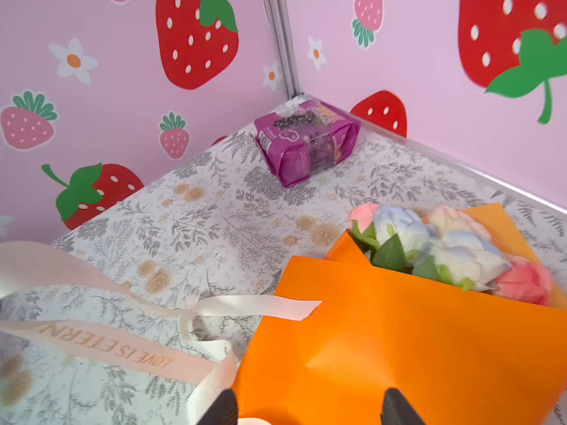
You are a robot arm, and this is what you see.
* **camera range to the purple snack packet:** 19 inches
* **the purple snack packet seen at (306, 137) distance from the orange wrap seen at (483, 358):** 15 inches
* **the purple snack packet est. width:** 6 inches
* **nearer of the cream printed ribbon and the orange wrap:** the cream printed ribbon
